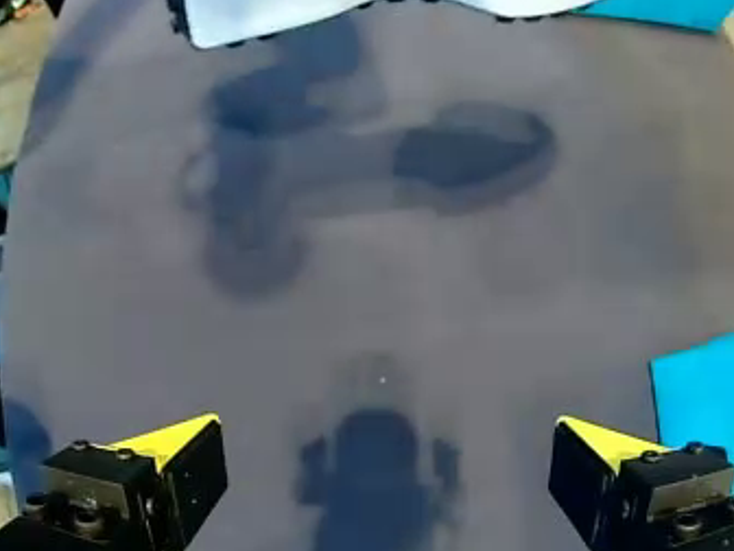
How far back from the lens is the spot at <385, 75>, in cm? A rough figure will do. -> 43 cm
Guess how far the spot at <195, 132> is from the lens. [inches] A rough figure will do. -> 17 in
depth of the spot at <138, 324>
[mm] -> 378 mm
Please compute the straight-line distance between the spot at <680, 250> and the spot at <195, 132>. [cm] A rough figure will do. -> 50 cm
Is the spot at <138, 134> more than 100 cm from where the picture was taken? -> no
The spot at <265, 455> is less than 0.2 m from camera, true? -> no
